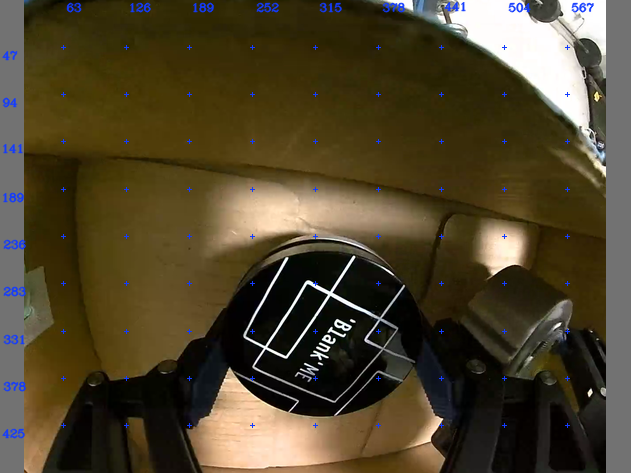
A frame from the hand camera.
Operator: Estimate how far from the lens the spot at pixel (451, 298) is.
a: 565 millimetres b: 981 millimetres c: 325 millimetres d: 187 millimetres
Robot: d
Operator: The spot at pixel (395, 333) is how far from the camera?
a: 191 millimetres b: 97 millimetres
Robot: b
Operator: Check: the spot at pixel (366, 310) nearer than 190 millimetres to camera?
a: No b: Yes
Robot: b
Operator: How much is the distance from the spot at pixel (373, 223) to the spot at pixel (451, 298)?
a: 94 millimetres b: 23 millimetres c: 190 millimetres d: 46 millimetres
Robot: a
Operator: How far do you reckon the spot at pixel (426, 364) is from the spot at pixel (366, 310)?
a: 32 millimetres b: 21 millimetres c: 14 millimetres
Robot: a
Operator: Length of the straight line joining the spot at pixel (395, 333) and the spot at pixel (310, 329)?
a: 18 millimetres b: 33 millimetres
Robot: b
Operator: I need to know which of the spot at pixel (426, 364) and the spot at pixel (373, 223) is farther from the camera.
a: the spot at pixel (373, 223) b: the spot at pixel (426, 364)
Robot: a
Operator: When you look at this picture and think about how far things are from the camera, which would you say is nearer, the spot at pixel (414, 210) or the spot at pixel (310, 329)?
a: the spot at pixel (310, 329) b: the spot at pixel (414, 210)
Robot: a
